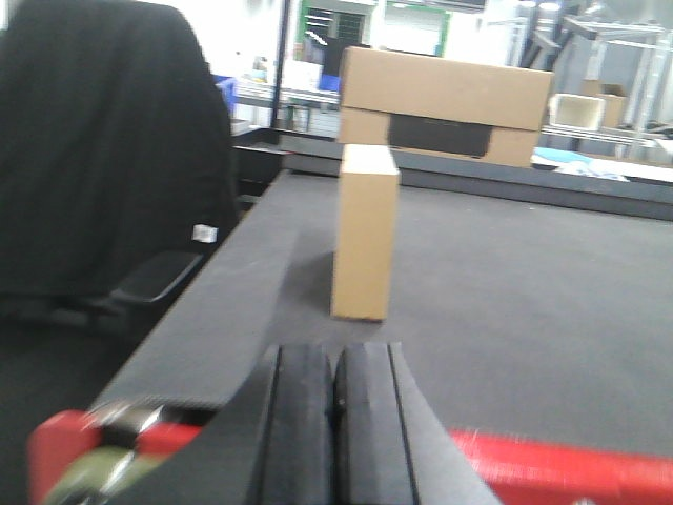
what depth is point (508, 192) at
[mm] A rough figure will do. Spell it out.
One thousand one hundred seventy millimetres.
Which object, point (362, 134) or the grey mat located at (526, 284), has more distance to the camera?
Point (362, 134).
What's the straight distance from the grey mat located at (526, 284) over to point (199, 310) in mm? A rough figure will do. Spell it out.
Four hundred twelve millimetres.
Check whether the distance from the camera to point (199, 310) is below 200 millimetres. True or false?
False.
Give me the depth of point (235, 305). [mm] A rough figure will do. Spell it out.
Five hundred nineteen millimetres.
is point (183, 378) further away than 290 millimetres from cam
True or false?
True.
